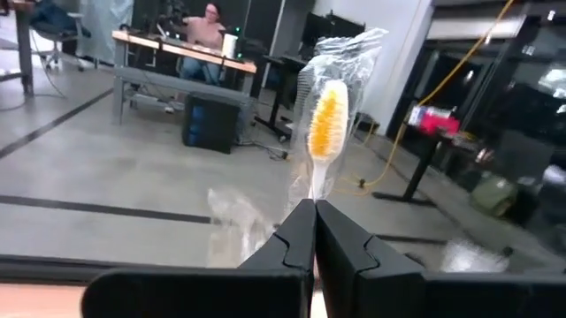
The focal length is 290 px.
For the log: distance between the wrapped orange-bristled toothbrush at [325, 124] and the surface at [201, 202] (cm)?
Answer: Estimated: 197.0 centimetres.
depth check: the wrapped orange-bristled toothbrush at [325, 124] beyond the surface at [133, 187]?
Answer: No.
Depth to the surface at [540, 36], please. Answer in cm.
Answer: About 306.0 centimetres from the camera.
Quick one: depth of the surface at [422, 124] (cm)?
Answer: The camera is 237.9 centimetres from the surface at [422, 124].
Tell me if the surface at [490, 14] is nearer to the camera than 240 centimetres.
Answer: No.
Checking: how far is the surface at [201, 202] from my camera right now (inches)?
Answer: It's roughly 77.2 inches from the lens.
